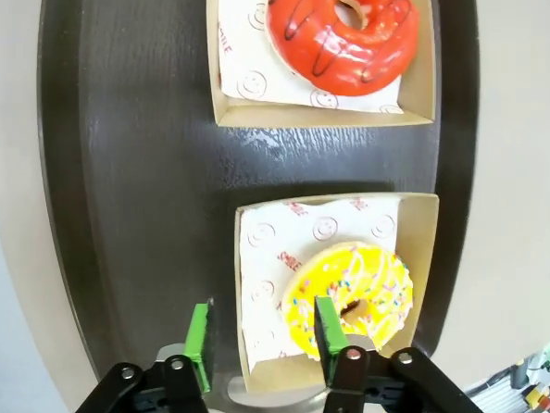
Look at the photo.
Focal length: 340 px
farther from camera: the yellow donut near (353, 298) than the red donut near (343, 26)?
yep
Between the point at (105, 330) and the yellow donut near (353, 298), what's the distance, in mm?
about 188mm
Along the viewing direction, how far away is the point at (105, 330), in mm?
about 226mm
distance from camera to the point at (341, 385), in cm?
about 8.3cm
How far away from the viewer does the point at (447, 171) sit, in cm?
about 23.7cm
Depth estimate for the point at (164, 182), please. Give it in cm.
about 21.0cm
